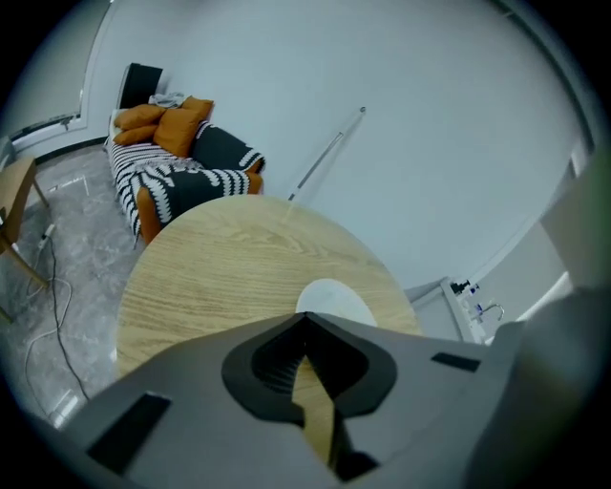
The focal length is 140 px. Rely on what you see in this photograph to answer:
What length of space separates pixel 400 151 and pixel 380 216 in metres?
0.329

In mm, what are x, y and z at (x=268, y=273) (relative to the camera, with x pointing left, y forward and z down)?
(49, 188, 39)

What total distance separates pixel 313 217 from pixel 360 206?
410mm

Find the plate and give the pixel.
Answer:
(335, 298)

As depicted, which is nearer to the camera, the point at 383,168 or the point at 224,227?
the point at 224,227

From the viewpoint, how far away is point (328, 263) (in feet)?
0.936

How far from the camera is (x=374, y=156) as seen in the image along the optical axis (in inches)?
22.52

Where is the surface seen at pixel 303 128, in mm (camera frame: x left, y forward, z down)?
(12, 622, -597)

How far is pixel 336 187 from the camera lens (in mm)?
705

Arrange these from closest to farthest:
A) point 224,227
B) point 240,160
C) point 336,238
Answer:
point 224,227, point 336,238, point 240,160

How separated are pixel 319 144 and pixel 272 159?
0.287m

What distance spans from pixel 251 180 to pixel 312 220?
0.539m

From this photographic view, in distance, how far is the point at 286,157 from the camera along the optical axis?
2.367 ft

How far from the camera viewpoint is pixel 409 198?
1.943 ft

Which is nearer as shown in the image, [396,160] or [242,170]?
[396,160]

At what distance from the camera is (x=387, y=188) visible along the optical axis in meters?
0.615

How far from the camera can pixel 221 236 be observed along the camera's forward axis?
18.4 centimetres

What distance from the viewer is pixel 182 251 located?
0.441 ft
